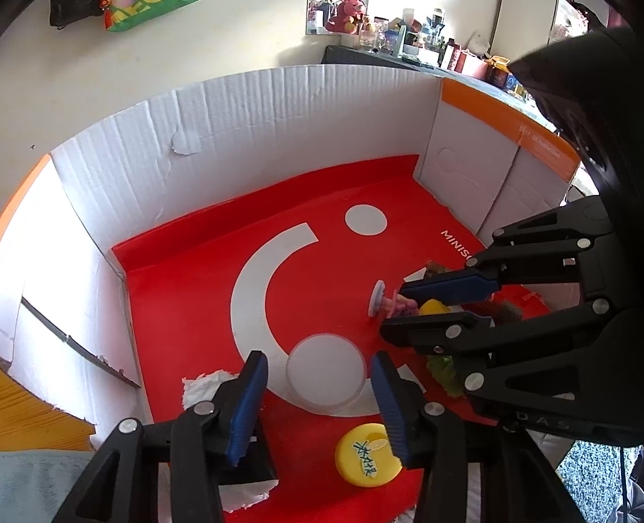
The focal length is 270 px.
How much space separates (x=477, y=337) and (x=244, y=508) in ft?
0.40

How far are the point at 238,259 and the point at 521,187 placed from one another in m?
0.21

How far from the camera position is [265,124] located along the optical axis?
150 millimetres

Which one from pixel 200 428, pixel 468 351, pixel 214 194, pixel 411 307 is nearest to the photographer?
pixel 200 428

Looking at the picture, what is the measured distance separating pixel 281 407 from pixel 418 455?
7.7 cm

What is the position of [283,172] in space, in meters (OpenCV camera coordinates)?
(-0.027, -0.062, 0.180)

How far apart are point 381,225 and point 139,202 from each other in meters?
0.17

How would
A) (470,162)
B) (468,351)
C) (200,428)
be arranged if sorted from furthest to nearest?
(470,162) → (468,351) → (200,428)

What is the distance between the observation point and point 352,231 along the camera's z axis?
19.6cm

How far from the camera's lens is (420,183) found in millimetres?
241

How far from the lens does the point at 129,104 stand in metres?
0.72

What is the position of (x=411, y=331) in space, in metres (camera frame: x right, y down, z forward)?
(0.043, 0.033, 0.122)

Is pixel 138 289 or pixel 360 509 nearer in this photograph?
pixel 360 509

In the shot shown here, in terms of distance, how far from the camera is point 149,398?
0.11m

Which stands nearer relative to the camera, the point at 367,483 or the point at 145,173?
the point at 367,483

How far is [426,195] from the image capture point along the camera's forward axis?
228mm

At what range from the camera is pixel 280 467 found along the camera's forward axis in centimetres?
9.5

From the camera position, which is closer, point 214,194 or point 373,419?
point 373,419

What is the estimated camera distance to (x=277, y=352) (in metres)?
0.13

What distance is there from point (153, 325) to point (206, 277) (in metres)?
0.05

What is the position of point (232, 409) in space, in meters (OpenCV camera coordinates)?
(-0.029, 0.047, 0.074)

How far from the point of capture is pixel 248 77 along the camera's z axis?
125 mm

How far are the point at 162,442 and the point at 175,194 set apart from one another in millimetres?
138
